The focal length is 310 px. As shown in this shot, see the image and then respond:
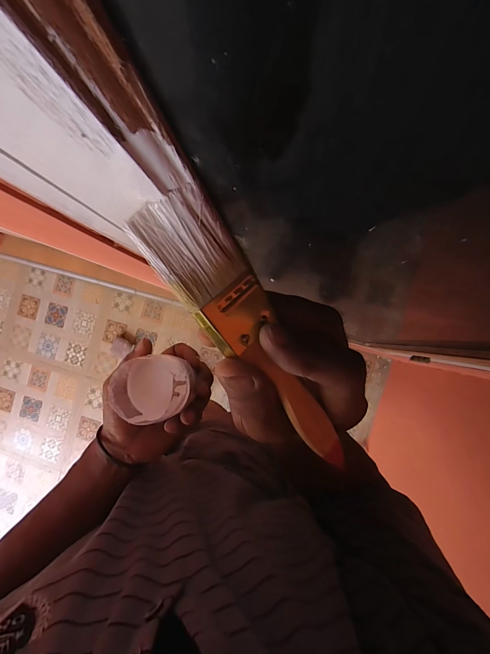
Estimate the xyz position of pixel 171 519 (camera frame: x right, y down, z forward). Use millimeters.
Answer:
(-67, 175, 281)

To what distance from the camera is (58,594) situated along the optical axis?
0.695ft

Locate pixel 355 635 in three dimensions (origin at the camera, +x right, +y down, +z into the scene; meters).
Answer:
(0.066, 0.186, 0.186)

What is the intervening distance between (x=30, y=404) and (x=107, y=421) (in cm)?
159.2

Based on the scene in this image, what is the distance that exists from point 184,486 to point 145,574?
0.110 meters

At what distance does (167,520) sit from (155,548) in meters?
0.031

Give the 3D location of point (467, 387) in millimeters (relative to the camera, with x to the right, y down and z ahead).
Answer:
(553, 151, 766)

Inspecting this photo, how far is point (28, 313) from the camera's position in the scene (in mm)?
1589

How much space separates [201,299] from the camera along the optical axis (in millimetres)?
130

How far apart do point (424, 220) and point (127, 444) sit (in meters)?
1.285

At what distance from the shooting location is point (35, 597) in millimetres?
213

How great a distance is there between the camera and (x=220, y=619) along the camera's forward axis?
0.626 ft

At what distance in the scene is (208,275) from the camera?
12.8 centimetres

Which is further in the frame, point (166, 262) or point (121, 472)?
point (121, 472)

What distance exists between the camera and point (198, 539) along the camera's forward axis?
257 millimetres

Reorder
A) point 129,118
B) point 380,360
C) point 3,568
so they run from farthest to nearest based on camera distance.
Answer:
point 380,360
point 3,568
point 129,118

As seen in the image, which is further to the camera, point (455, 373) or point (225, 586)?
point (455, 373)

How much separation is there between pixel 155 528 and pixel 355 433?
127.1 cm

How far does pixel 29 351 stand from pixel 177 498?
1.666 meters

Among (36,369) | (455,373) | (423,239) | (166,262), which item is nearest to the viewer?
(166,262)

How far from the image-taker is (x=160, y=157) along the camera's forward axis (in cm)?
9.1

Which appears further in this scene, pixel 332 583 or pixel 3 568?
pixel 3 568

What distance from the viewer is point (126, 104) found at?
0.233ft
